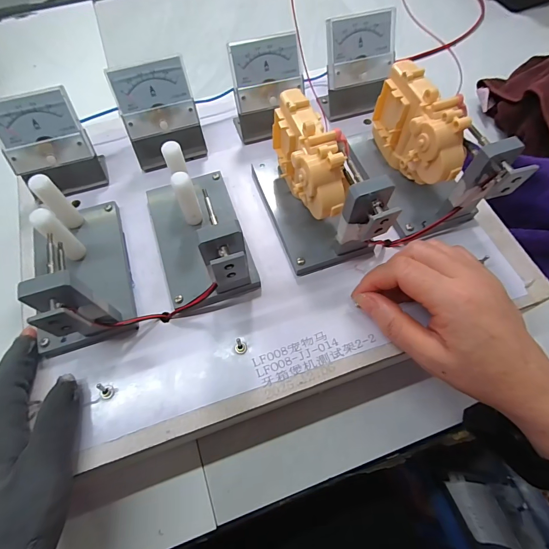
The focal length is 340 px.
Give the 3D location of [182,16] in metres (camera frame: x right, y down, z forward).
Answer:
(-0.151, -0.420, 0.554)

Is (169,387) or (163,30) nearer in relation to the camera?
(169,387)

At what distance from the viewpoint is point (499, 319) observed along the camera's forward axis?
0.211 metres

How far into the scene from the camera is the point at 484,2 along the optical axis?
1.870 feet

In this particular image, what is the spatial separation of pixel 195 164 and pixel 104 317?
17.1cm

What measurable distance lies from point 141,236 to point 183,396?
0.139 meters

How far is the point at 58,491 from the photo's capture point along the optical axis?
0.200m

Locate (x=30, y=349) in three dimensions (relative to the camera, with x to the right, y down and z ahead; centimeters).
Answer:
(-16.9, 5.2, 23.3)

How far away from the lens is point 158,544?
25.5 cm

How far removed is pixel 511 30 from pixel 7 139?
2.323 feet

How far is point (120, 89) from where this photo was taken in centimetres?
28.0

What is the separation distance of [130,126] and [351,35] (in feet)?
0.708

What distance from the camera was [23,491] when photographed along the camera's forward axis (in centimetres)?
18.8

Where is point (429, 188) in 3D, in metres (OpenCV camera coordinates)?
(0.135, -0.075, 0.300)

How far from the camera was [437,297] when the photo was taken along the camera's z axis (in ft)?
0.709

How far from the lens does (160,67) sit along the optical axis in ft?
0.923

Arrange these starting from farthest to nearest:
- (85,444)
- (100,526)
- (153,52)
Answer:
(153,52) > (100,526) > (85,444)

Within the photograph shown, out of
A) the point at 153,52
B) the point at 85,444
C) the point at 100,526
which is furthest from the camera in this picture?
the point at 153,52

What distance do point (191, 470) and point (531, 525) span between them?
33.0cm

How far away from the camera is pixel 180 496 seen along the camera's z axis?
0.269 m

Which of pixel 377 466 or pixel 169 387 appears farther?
pixel 377 466

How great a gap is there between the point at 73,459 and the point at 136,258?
0.485ft

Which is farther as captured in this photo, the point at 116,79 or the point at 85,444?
the point at 116,79
